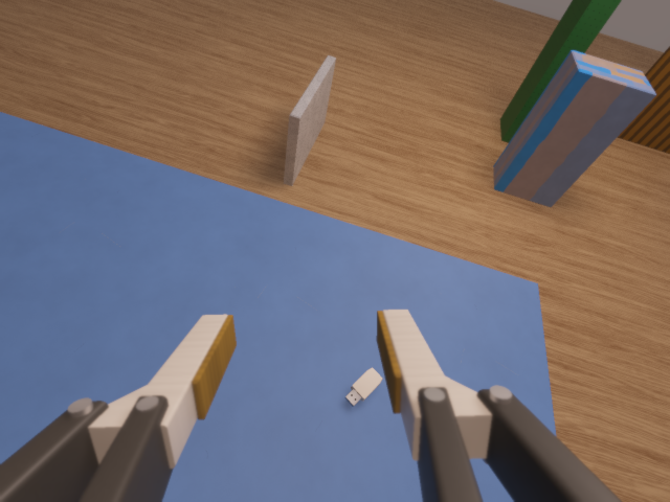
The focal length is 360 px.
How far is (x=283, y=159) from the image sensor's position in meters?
1.673

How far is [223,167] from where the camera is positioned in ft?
5.153

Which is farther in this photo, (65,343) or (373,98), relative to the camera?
(373,98)

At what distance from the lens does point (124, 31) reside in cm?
208.9

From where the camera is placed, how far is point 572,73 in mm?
1389

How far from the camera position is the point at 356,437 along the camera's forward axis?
13.78 inches

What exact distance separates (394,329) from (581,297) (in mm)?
1707

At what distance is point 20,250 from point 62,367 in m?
0.158

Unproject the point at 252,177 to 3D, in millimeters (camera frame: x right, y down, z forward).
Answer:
(-356, -320, 1568)

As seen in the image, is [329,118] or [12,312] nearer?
[12,312]

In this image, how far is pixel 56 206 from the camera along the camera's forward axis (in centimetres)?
44.6

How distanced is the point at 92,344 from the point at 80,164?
27.2cm

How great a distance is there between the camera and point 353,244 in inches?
19.47

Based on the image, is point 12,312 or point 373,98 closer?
point 12,312

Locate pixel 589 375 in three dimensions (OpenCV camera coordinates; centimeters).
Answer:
(89.9, 44.1, 127.6)

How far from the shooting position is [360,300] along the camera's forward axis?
0.443m

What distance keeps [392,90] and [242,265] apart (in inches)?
83.06

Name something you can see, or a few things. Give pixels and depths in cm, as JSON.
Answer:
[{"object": "USB stick", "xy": [363, 386], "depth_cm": 37.1}]
